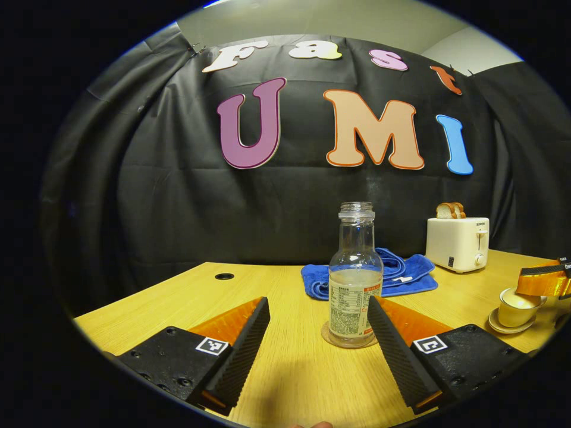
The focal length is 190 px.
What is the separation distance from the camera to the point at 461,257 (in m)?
0.311

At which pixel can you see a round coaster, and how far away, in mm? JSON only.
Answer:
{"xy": [331, 337], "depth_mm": 185}

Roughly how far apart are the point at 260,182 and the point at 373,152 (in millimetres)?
346

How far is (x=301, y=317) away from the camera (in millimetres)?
263

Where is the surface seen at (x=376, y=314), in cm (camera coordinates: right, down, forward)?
(6.3, 8.4, 10.8)

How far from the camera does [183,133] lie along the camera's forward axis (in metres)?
0.564

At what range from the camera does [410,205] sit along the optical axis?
1.632ft

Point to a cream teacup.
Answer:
[514, 308]

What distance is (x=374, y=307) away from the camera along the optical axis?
4.56 inches

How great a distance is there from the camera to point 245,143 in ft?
1.753

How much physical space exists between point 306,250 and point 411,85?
0.839m

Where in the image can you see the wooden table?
(295,381)

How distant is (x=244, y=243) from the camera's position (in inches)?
22.40

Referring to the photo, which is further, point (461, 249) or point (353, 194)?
point (353, 194)

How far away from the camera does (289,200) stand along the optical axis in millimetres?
537

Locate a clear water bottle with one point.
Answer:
(356, 279)

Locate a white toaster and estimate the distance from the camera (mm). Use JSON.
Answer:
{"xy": [458, 244], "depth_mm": 324}

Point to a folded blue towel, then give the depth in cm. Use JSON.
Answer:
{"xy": [398, 276], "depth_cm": 35.1}

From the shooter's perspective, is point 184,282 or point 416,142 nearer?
point 184,282

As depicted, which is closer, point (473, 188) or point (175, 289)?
point (175, 289)

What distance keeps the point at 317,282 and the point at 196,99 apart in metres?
0.809

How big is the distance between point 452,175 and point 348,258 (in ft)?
2.105

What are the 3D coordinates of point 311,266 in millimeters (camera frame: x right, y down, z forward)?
(66, 156, 475)
